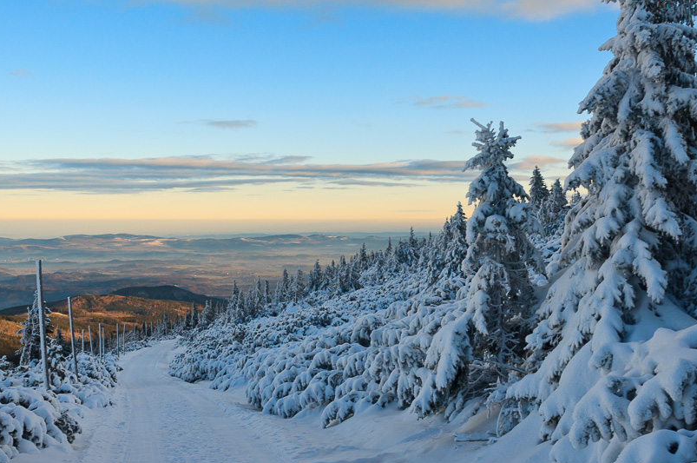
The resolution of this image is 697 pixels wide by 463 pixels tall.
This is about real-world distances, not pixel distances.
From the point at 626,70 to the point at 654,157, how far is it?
5.86 feet

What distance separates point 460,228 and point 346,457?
2894 cm

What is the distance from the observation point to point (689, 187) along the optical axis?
35.1 feet

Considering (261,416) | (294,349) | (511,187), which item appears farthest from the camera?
(294,349)

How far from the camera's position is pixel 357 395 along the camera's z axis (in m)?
16.3

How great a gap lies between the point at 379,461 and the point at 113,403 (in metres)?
16.6

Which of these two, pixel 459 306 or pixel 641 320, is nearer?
pixel 641 320

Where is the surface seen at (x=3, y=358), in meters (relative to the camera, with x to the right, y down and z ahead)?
(-11.94, 4.41, 18.60)

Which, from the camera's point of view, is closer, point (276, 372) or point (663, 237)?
point (663, 237)

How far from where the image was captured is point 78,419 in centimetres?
1641

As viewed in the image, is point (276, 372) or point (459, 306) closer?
point (459, 306)

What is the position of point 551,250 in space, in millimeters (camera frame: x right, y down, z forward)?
(12633, 1272, 35542)

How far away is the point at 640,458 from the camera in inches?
238

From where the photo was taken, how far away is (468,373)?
12.0m

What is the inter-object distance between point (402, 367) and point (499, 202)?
4.48 metres

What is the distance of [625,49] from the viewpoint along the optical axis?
35.5 ft

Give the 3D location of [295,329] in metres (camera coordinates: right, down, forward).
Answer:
(-3.20, 5.93, 33.12)

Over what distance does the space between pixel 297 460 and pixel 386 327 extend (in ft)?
16.0

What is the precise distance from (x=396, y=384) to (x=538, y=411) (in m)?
5.51

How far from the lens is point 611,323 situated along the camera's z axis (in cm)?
924

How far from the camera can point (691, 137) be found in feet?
35.0

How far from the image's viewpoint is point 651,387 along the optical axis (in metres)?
6.29

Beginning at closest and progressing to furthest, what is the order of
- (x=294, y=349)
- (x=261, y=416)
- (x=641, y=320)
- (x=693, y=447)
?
(x=693, y=447)
(x=641, y=320)
(x=261, y=416)
(x=294, y=349)
